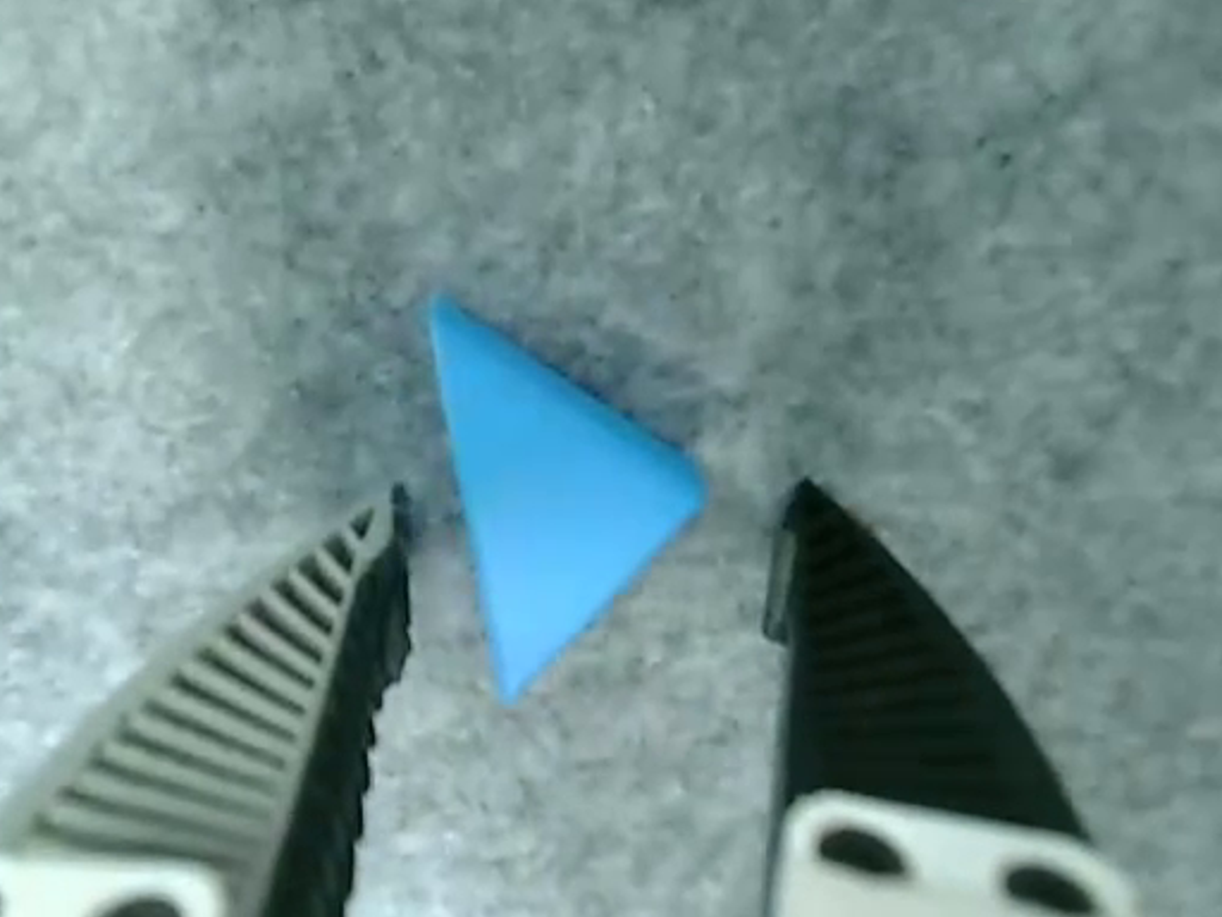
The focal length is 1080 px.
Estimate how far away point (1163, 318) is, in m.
0.109
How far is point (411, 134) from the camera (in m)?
0.099
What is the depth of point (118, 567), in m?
0.119
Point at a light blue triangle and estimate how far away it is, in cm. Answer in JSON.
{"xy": [559, 485], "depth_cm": 10.9}
